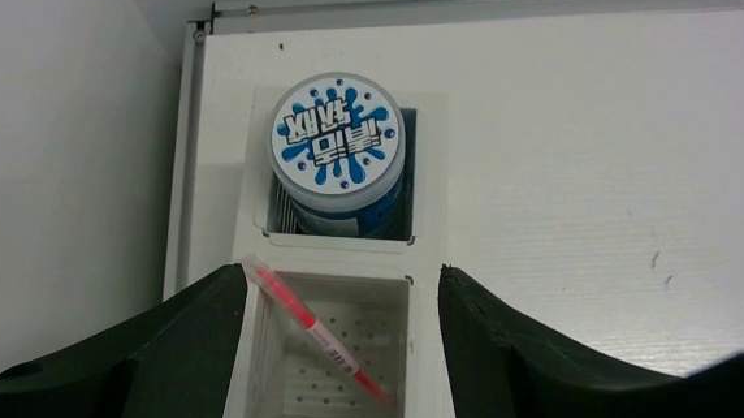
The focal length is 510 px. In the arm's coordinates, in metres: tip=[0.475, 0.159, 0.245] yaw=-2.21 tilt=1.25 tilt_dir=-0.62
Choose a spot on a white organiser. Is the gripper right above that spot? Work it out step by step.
White organiser: at (371, 287)
Spot straight below the gripper: (373, 357)
Offset right in the image ≈ 0.003 m
Offset up in the image ≈ 0.027 m
Image right, in the arm's axes = (cos(yaw), sin(yaw)) = (cos(-2.21), sin(-2.21)) = (-0.597, -0.803)
Image up, in the arm's axes = (-sin(yaw), cos(yaw)) = (0.803, -0.597)
Move = offset right × image right + offset up × image up = 0.003 × (-0.597, -0.803) + 0.027 × (0.803, -0.597) = (0.020, -0.019) m
New position = tip + move = (0.475, 0.159) + (0.020, -0.019) = (0.495, 0.140) m
Distance to move = √(0.020² + (-0.019)²) = 0.028 m
Lined up (within 0.02 m)? 0.028 ≥ 0.02, so no
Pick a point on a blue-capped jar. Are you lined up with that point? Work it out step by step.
Blue-capped jar: at (336, 153)
Spot straight below the gripper: (373, 357)
Offset right in the image ≈ -0.008 m
Offset up in the image ≈ 0.073 m
Image right, in the arm's axes = (cos(yaw), sin(yaw)) = (cos(-2.21), sin(-2.21)) = (-0.597, -0.803)
Image up, in the arm's axes = (-sin(yaw), cos(yaw)) = (0.803, -0.597)
Move = offset right × image right + offset up × image up = -0.008 × (-0.597, -0.803) + 0.073 × (0.803, -0.597) = (0.063, -0.037) m
New position = tip + move = (0.475, 0.159) + (0.063, -0.037) = (0.538, 0.122) m
Distance to move = √(0.063² + (-0.037)²) = 0.073 m
Lined up (within 0.02 m)? 0.073 ≥ 0.02, so no
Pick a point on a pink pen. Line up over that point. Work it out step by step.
Pink pen: at (258, 272)
Spot straight below the gripper: (373, 357)
Offset right in the image ≈ -0.049 m
Offset up in the image ≈ 0.028 m
Image right, in the arm's axes = (cos(yaw), sin(yaw)) = (cos(-2.21), sin(-2.21)) = (-0.597, -0.803)
Image up, in the arm's axes = (-sin(yaw), cos(yaw)) = (0.803, -0.597)
Move = offset right × image right + offset up × image up = -0.049 × (-0.597, -0.803) + 0.028 × (0.803, -0.597) = (0.052, 0.023) m
New position = tip + move = (0.475, 0.159) + (0.052, 0.023) = (0.527, 0.182) m
Distance to move = √(0.052² + 0.023²) = 0.057 m
Lined up before the move (within 0.02 m)? 0.057 ≥ 0.02, so no
